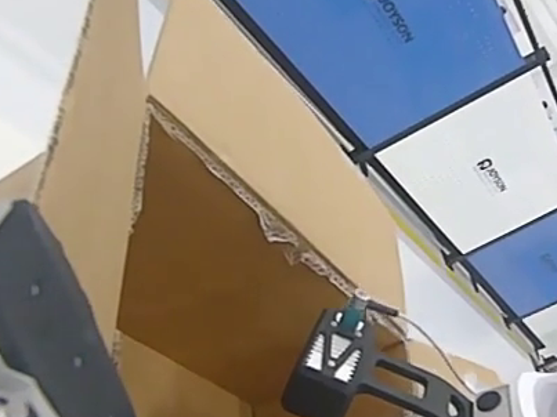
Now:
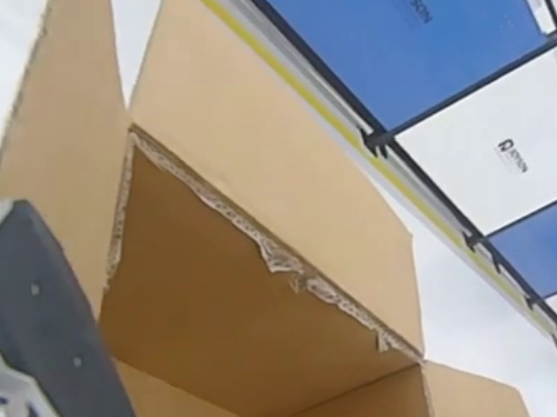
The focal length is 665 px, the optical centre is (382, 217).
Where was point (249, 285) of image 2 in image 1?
[247, 257]
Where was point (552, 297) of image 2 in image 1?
[529, 317]
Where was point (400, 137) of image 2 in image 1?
[380, 155]
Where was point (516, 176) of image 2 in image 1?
[494, 194]
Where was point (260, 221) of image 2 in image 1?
[260, 194]
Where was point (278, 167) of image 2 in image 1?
[276, 148]
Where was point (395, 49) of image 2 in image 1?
[377, 67]
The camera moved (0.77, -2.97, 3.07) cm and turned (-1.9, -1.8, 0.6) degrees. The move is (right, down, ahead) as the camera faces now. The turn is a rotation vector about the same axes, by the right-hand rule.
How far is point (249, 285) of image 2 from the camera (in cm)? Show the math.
Same point in image 1: (247, 257)
Lens distortion: small
Without the rotation = (247, 257) rotated by (1.9, 1.8, -0.6) degrees = (269, 236)
Disparity in y = 236 - 285 = -49 px
Pixels from centre = 236 - 217 = 19 px
Depth = (focal length * move down - pixels from centre * move ahead) / disparity = (665 * (-2.97) - 19 * 3.07) / (-49) = (-1975.05 - 58.33) / (-49) = -2033.38 / (-49) = 41.5 cm
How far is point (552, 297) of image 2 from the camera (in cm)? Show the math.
Same point in image 1: (529, 317)
Lens distortion: small
Without the rotation = (529, 317) rotated by (1.9, 1.8, -0.6) degrees = (551, 294)
Disparity in y = 294 - 297 = -3 px, too small to triangulate
Depth ~ 516.4 cm
